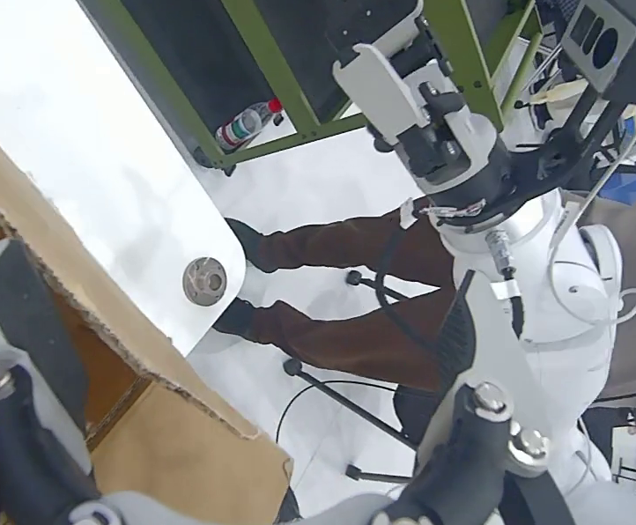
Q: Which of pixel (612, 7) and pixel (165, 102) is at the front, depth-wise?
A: pixel (612, 7)
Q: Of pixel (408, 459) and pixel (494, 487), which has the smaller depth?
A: pixel (494, 487)
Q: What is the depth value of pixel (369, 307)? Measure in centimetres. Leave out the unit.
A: 173.0
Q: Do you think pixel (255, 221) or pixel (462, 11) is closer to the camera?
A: pixel (462, 11)
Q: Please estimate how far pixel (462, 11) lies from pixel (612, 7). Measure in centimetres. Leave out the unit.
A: 44.1
